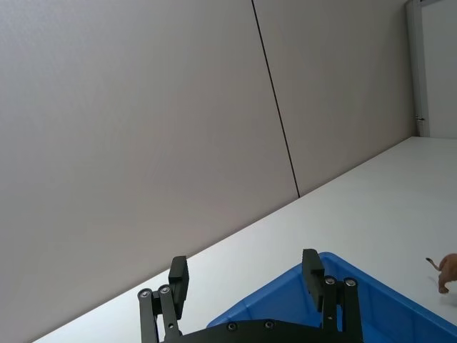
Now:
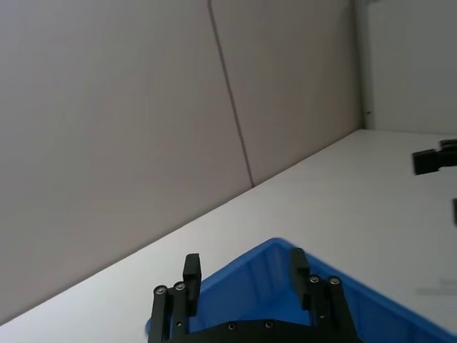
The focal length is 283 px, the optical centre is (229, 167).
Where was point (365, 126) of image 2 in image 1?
[419, 133]
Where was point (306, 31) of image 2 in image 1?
[354, 40]
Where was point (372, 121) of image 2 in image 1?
[426, 128]
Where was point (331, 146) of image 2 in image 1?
[381, 156]
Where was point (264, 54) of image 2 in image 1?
[310, 66]
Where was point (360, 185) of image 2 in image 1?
[413, 198]
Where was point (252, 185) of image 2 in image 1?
[298, 195]
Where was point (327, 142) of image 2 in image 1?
[376, 151]
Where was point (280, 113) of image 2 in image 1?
[326, 123]
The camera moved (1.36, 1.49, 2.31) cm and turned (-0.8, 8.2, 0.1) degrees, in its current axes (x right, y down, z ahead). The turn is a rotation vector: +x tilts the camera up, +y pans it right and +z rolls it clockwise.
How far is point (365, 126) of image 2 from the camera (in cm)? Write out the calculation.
Same point in image 1: (419, 133)
Lens distortion: small
Corrected for the turn = (419, 133) rotated by (0.8, -8.2, -0.1) degrees = (365, 132)
Shift in y = 132 − 126 = 6 px, too small to triangulate
Estimated depth ≈ 84.3 cm
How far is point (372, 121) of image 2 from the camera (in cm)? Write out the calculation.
Same point in image 1: (426, 128)
Lens distortion: small
Corrected for the turn = (426, 128) rotated by (0.8, -8.2, -0.1) degrees = (371, 127)
Shift in y = 127 − 121 = 6 px, too small to triangulate
Estimated depth ≈ 81.8 cm
